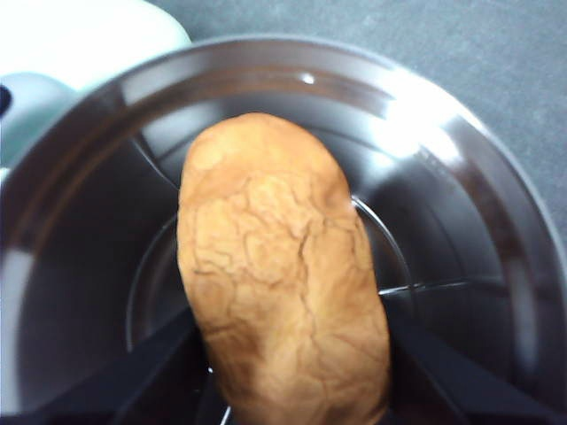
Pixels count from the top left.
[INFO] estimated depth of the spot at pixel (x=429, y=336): 3.7 in
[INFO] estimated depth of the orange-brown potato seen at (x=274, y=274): 3.8 in
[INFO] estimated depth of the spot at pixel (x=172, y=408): 3.5 in
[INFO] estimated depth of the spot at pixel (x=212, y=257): 3.9 in
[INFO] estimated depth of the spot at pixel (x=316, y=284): 3.8 in
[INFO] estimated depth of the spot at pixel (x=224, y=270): 3.9 in
